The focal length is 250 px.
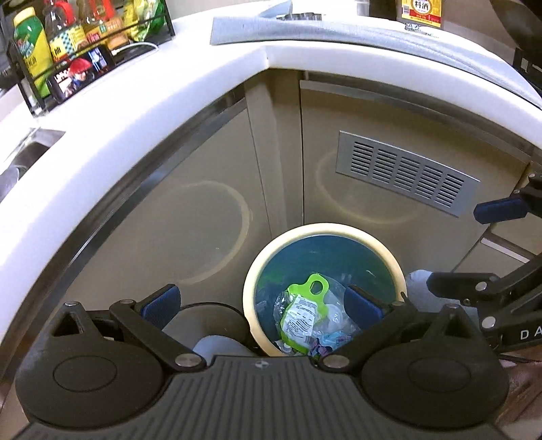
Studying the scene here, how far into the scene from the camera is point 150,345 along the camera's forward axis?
0.065 meters

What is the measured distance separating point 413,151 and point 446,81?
12.6cm

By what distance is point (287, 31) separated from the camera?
10.12 inches

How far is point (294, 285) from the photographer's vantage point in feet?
1.911

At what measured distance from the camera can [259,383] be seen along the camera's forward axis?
0.052 metres

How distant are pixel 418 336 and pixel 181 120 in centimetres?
24.3

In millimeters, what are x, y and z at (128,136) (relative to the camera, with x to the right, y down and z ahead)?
(-109, -72, 174)

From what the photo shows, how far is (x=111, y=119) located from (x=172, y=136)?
6.4 cm

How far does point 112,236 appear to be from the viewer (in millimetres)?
203

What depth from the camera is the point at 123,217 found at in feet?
0.681

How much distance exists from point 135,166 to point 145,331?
0.576 ft

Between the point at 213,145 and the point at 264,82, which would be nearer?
the point at 213,145

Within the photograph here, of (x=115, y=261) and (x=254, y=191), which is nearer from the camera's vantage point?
(x=115, y=261)

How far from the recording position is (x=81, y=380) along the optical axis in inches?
1.63

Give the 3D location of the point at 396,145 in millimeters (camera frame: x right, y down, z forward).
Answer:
(187, -116, 312)

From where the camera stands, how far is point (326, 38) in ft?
0.803

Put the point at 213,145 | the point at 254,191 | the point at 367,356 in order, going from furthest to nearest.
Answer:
the point at 254,191
the point at 213,145
the point at 367,356

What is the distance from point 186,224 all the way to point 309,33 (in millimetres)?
288

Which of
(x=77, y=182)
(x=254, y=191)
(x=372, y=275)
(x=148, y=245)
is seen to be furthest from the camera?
(x=372, y=275)

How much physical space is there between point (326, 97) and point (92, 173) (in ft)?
1.001

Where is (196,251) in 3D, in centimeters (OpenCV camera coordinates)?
(-9.0, 3.3, 32.8)

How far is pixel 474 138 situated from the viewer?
227mm
